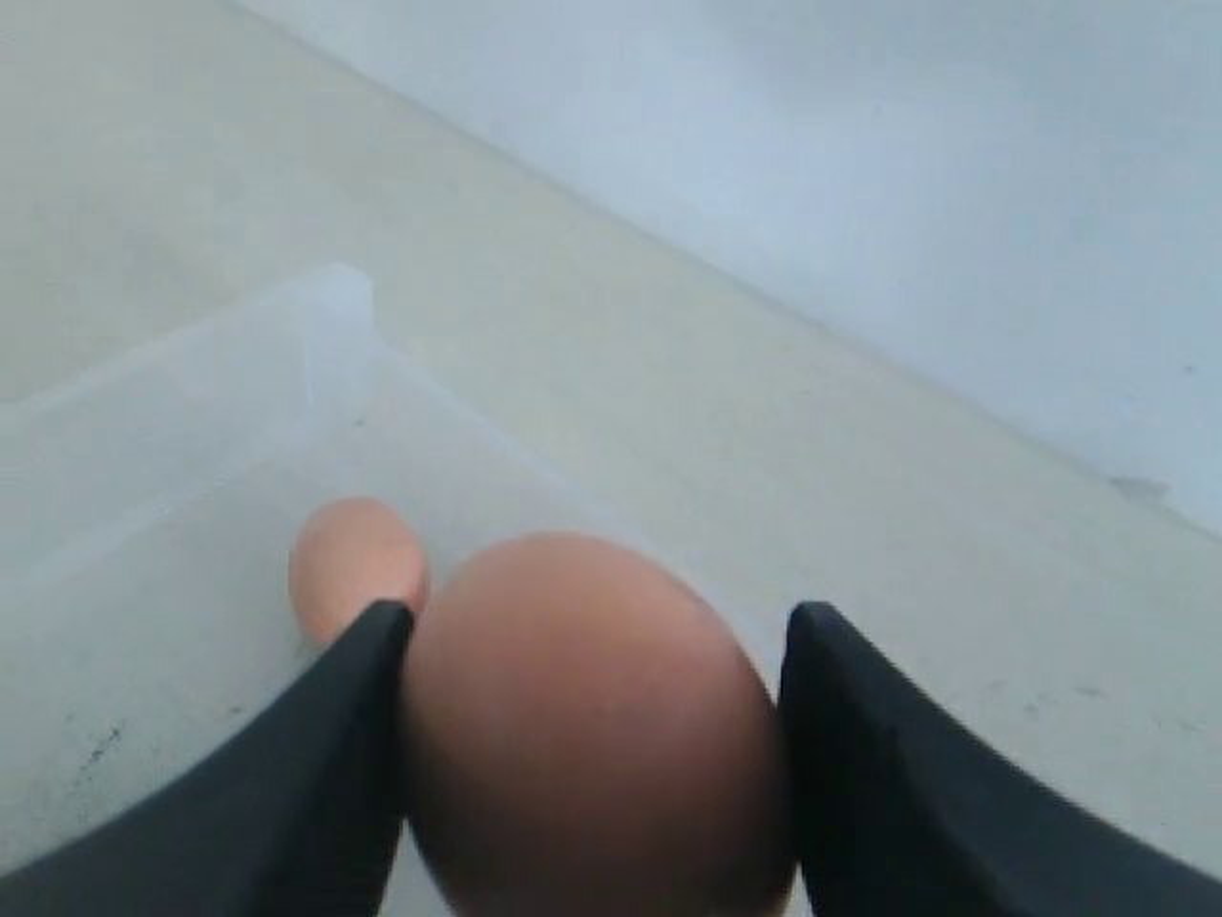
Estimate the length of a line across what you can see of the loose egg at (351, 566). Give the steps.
Real size ≈ 4.1 cm
Edge pixels: (290, 587), (418, 544)
Size in pixels = √((418 − 290)² + (587 − 544)²) = 135 px
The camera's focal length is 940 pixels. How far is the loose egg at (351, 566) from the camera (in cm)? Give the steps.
Depth = focal length × real size ÷ size in pixels = 940 × 4.1 ÷ 135 = 28.5 cm
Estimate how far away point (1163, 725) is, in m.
0.346
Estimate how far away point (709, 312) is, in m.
0.493
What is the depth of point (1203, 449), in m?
0.408
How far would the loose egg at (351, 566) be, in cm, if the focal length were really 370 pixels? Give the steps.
Depth = focal length × real size ÷ size in pixels = 370 × 4.1 ÷ 135 = 11.2 cm
